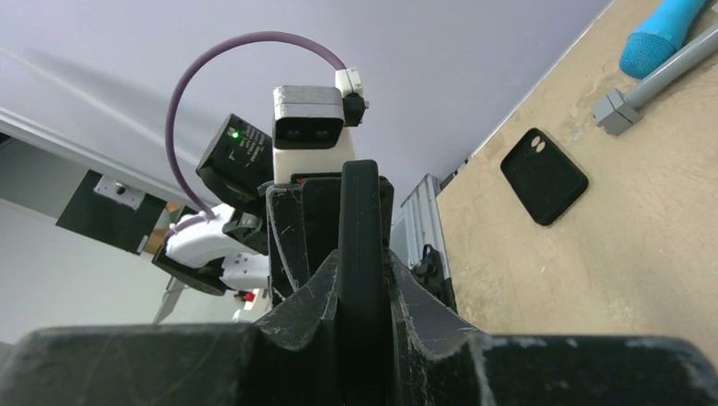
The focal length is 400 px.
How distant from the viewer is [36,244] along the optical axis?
2.532 meters

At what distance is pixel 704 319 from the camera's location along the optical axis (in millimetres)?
280

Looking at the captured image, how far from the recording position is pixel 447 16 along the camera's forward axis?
0.602 metres

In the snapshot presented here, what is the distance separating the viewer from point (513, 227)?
0.511 meters

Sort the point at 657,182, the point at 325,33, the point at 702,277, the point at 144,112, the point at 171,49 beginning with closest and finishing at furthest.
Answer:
the point at 702,277 < the point at 657,182 < the point at 325,33 < the point at 171,49 < the point at 144,112

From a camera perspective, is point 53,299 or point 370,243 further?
point 53,299

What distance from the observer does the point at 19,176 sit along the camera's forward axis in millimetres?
2906

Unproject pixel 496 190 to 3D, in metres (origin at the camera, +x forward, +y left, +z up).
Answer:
(0.580, -0.202, 0.019)

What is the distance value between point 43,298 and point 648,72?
9.781ft

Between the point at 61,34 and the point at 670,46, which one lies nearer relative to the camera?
the point at 670,46

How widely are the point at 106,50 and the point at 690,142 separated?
2.983ft

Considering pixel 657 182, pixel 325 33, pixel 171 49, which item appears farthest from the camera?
pixel 171 49

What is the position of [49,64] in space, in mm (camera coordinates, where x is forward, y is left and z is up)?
(811, 623, 278)

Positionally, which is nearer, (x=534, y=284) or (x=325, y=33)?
(x=534, y=284)

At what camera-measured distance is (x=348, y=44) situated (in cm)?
65.2

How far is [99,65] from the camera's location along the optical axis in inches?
31.07

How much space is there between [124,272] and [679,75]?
303.3 centimetres

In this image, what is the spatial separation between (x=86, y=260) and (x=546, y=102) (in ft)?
9.645

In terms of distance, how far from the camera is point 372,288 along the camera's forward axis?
105 millimetres

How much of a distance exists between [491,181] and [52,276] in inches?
111.17

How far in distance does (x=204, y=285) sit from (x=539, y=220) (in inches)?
18.56

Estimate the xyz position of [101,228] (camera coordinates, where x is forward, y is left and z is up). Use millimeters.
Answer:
(1141, 733, -73)

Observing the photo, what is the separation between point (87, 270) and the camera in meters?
2.572
